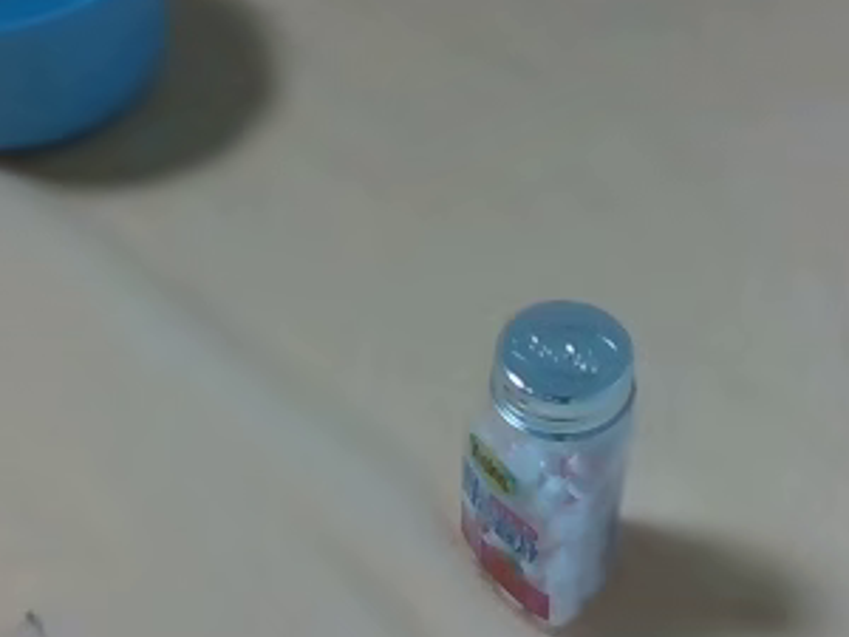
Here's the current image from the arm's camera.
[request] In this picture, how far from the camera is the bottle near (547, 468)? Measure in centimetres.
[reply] around 39.2 centimetres
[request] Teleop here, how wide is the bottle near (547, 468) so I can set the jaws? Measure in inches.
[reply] around 1.5 inches
